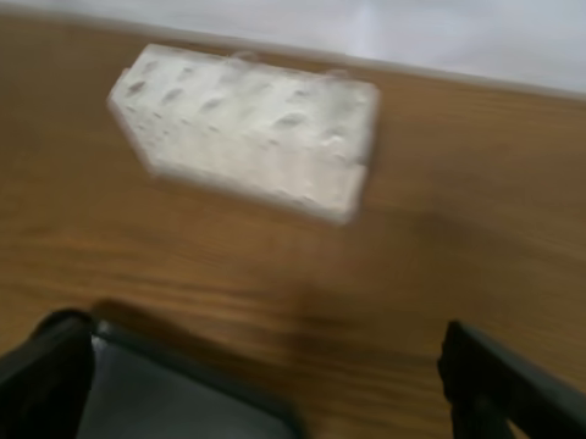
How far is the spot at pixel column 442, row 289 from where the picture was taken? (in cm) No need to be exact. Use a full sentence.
The distance from the camera to the spot at pixel column 442, row 289 is 29 centimetres.

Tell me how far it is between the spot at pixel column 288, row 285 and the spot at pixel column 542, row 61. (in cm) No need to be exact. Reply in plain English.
Straight-line distance, the spot at pixel column 288, row 285 to the spot at pixel column 542, row 61: 30 centimetres.

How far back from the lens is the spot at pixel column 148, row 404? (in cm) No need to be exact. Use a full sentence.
From where the picture was taken, the spot at pixel column 148, row 404 is about 26 centimetres away.

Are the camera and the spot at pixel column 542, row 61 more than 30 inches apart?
No

